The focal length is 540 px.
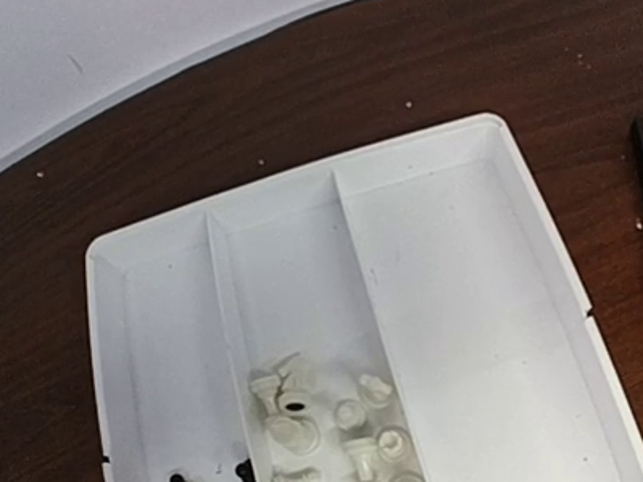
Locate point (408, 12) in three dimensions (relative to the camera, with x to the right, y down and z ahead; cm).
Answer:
(6.7, -19.4, 42.7)

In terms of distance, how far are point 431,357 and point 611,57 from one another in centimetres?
28.1

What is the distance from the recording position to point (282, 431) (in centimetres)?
27.6

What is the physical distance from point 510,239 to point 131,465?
25.9 centimetres

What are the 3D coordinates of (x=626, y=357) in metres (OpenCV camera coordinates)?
(0.171, 0.064, 0.267)

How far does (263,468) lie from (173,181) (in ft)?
0.715

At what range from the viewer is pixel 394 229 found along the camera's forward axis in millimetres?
329

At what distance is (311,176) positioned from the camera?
0.322 m

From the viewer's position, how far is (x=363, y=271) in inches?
12.11

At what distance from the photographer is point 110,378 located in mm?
293

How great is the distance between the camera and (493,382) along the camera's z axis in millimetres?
275

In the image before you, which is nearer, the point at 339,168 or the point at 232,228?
the point at 339,168

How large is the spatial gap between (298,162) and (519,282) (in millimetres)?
169

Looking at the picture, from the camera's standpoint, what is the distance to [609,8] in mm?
395

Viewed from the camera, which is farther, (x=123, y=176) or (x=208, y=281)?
(x=123, y=176)

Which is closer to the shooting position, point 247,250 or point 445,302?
point 445,302

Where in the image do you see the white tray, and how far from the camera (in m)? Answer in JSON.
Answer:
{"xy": [526, 202], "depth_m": 0.289}

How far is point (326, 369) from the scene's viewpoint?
0.297m
